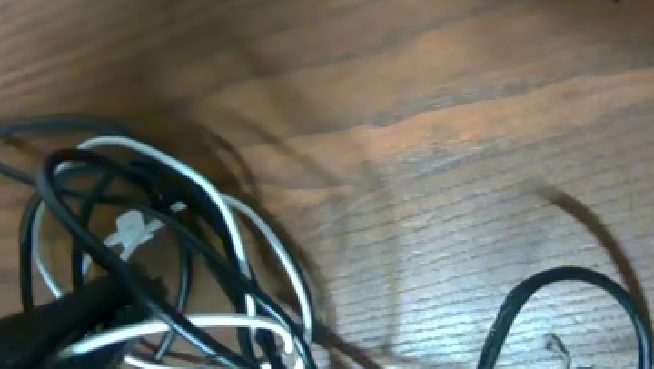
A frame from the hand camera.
How far off is point 629,137 from whoever took this picture? (in cm) Reply in plain English. Answer: 18.4 centimetres.
Pick the nearer of point 451,166 and point 204,260. Reply in plain English. Answer: Point 451,166, I think.
how far away is point 195,168 from the camera in this shot
(in cm) Reply in plain English. Answer: Maybe 24.8 centimetres.
What's the camera's distance to point 2,329? (in cm) Reply in plain English. Answer: Estimated at 16.9 centimetres.
